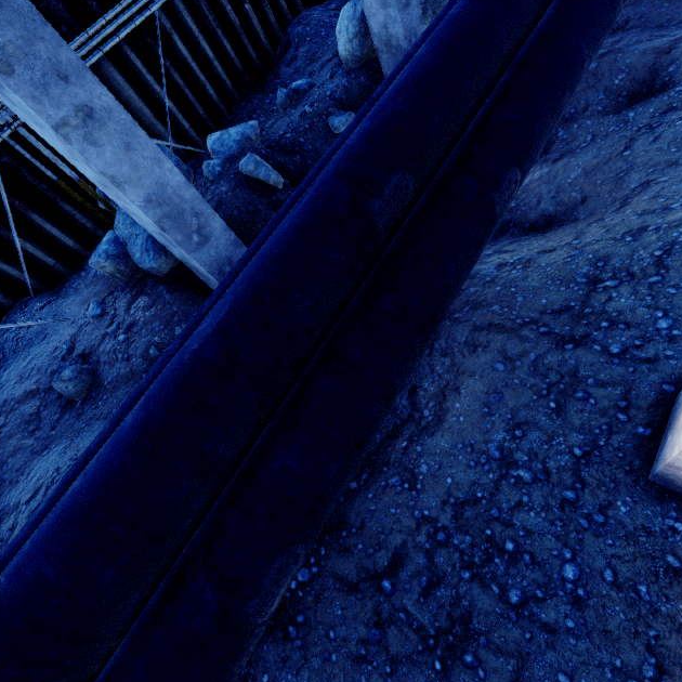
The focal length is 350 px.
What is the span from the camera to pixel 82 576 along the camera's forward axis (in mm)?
1569

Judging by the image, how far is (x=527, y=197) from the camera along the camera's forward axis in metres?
5.23

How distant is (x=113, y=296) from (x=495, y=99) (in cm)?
567

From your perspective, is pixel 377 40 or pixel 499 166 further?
pixel 377 40

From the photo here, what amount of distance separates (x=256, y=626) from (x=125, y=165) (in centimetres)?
394

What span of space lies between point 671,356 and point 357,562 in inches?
107

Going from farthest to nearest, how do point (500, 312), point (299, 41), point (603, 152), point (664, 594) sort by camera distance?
point (299, 41) → point (603, 152) → point (500, 312) → point (664, 594)

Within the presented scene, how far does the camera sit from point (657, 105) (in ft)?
15.6

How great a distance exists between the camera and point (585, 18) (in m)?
3.26

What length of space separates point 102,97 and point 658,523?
5.30 metres

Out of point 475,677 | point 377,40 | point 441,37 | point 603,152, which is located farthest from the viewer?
point 377,40

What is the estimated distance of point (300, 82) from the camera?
7475 mm

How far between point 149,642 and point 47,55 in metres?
4.22

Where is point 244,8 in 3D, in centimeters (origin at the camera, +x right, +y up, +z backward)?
(-218, 750, -777)

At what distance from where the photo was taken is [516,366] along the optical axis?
2936mm

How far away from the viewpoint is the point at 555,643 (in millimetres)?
2068

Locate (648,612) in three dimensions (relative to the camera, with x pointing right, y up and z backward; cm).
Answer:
(174, -153, -197)

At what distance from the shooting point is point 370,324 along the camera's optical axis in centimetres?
235

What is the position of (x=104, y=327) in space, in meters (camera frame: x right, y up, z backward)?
(-3.57, 0.20, -5.20)

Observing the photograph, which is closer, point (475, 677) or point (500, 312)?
point (475, 677)

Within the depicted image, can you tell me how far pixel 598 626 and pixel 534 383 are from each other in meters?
1.53

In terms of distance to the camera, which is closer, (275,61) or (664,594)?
(664,594)

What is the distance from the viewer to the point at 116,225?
17.0 ft
